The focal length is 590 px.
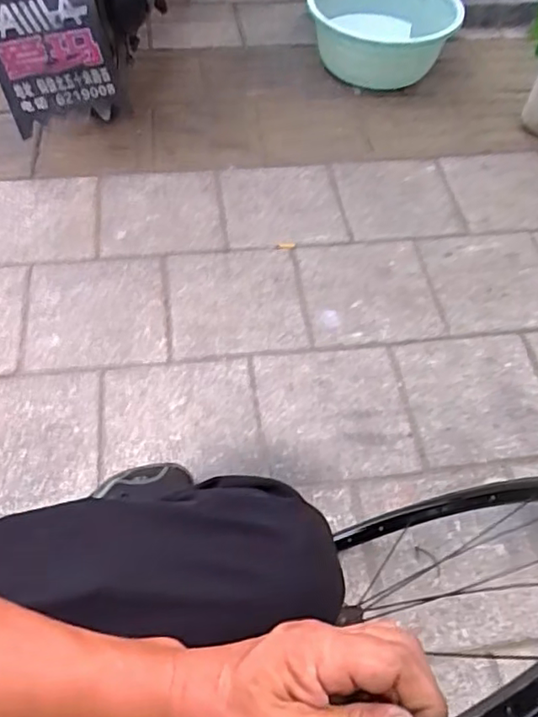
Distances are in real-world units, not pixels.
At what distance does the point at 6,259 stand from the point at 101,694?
0.962 meters

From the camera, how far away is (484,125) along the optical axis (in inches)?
54.56

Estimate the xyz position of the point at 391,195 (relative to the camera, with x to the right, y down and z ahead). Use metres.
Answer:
(0.256, -0.342, 1.244)

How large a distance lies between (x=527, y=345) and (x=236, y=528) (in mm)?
802

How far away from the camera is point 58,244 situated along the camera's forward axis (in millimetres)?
1141

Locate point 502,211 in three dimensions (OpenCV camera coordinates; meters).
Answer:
(0.484, -0.305, 1.230)

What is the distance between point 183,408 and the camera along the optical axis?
37.54 inches

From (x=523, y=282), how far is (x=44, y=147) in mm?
1016

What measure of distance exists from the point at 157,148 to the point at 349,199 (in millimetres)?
448

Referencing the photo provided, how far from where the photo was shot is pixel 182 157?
1.323 m

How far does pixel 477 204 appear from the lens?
122.6 cm

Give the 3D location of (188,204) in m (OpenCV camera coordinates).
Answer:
(-0.164, -0.312, 1.202)

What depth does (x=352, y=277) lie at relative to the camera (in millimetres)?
1110

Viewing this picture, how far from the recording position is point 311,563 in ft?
1.350

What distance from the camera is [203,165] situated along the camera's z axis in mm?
1289

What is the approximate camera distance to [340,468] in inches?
35.68

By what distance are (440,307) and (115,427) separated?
0.612 meters

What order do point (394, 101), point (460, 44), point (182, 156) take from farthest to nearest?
point (460, 44) → point (394, 101) → point (182, 156)

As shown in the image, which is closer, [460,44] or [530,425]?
[530,425]

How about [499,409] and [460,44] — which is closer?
[499,409]

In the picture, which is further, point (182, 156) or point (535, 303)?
point (182, 156)

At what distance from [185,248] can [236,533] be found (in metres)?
0.813

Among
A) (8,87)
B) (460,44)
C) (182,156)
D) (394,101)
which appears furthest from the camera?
(460,44)
